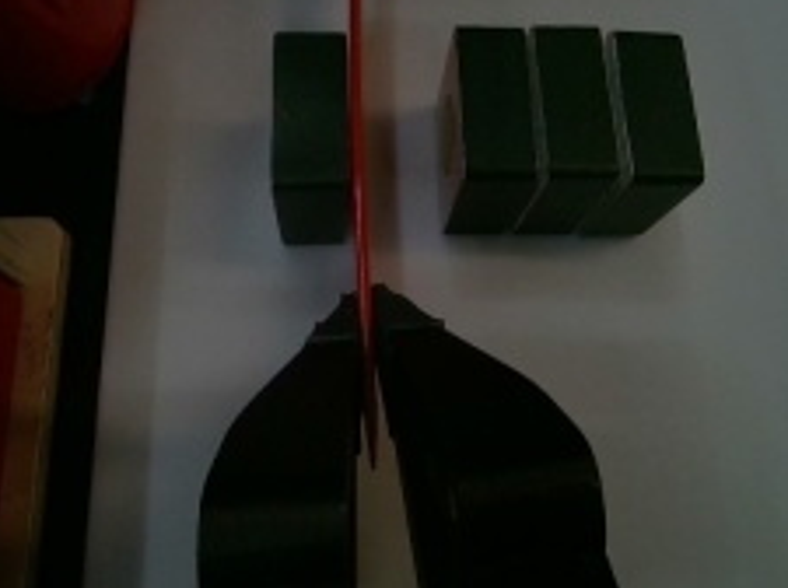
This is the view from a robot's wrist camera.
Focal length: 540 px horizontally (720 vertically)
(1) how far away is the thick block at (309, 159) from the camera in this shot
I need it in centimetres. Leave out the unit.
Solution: 13.0
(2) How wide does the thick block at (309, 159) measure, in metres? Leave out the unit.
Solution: 0.018
